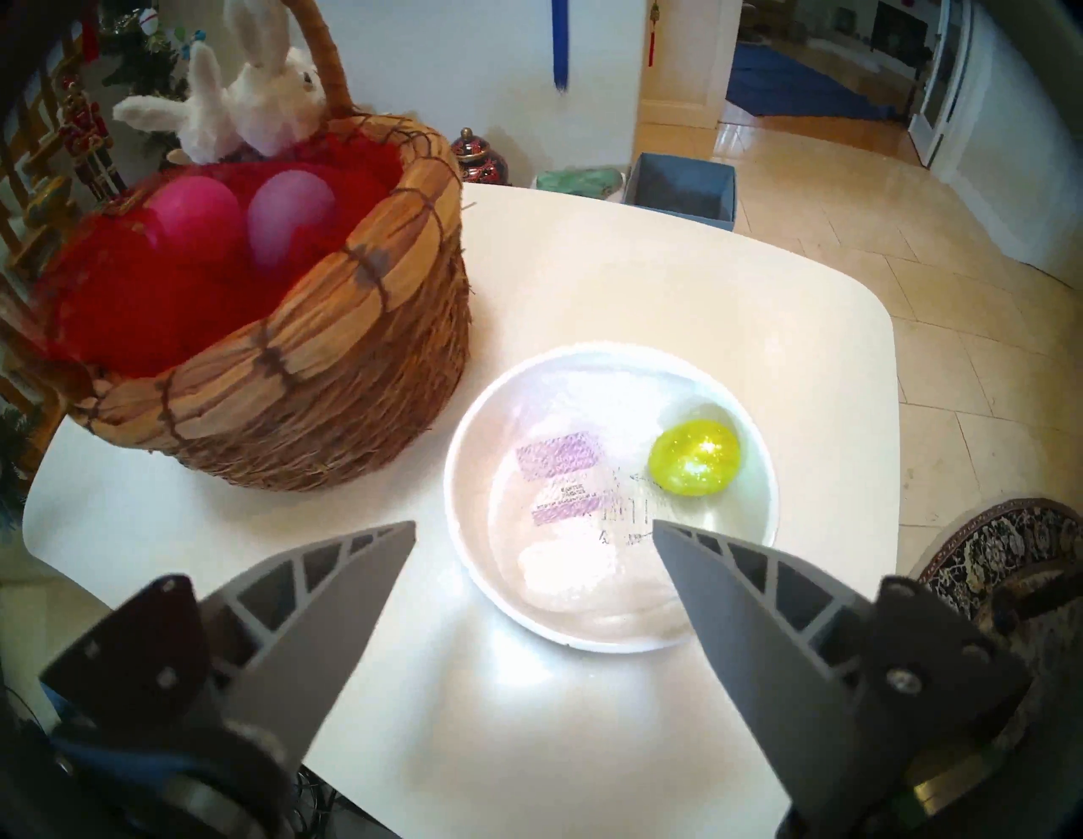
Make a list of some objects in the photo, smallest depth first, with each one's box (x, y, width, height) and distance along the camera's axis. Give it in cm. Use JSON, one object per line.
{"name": "pink egg", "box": [146, 175, 98, 88], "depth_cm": 13.7}
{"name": "brown wicker basket", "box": [47, 0, 423, 490], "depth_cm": 15.6}
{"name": "pink egg", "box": [247, 170, 88, 99], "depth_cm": 15.8}
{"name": "yellow glitter egg", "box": [648, 419, 93, 77], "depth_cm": 17.6}
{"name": "white bunny figurine", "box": [113, 41, 129, 123], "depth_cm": 19.2}
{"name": "white bunny figurine", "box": [225, 0, 101, 156], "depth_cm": 19.8}
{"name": "white bowl", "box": [444, 343, 334, 309], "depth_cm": 20.4}
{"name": "blue-gray storage bin", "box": [624, 153, 113, 78], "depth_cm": 138.1}
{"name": "blue rug", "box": [726, 43, 169, 77], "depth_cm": 264.4}

